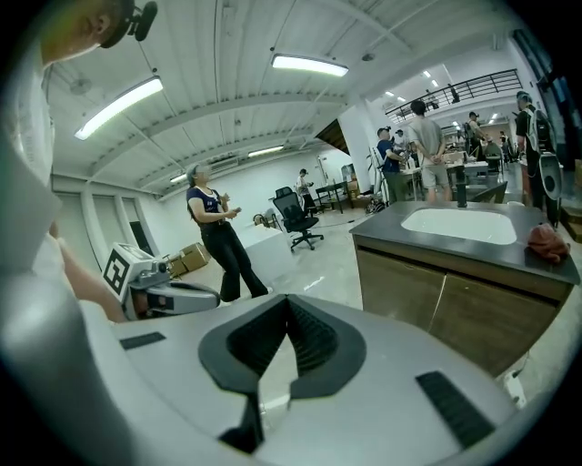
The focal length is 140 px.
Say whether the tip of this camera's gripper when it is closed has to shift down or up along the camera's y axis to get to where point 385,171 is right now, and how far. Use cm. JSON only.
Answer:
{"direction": "up", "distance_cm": 108.9}

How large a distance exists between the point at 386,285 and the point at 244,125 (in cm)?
381.4

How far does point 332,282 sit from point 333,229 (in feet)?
5.450

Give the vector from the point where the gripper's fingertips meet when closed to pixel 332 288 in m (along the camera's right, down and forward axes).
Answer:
(0.460, 0.581, 1.207)

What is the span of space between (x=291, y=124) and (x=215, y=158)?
2.520 meters

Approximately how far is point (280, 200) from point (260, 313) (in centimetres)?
257.9

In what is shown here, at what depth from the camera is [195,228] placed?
407.5 centimetres

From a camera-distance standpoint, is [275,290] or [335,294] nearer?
[335,294]

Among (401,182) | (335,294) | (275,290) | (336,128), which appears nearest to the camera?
(335,294)

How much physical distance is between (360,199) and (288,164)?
280.9 centimetres

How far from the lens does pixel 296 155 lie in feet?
15.842

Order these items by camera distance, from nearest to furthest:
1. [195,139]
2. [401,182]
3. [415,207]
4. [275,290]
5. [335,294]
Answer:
[415,207], [335,294], [275,290], [401,182], [195,139]

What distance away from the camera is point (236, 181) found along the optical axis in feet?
14.230

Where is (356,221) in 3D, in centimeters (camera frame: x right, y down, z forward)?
(151.5, -13.4, 285.3)

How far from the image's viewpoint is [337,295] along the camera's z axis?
120.5 centimetres

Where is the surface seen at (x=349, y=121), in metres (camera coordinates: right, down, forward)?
(1.686, -2.925, 3.045)

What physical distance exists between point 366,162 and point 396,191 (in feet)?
5.789

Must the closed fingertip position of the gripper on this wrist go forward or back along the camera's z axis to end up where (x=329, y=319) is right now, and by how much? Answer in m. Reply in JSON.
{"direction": "back", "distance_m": 0.038}

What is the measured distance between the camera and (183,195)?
12.714ft

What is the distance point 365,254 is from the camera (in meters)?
0.570

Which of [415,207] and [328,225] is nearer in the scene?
[415,207]

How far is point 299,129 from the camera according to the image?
3.917m

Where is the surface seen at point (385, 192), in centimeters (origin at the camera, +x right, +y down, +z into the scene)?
(212.9, -77.5, 261.5)

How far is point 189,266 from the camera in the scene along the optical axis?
3.214 m

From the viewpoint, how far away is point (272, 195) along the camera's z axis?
184.69 inches

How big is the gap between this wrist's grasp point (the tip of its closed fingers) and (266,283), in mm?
1875

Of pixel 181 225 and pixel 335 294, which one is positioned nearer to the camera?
pixel 335 294
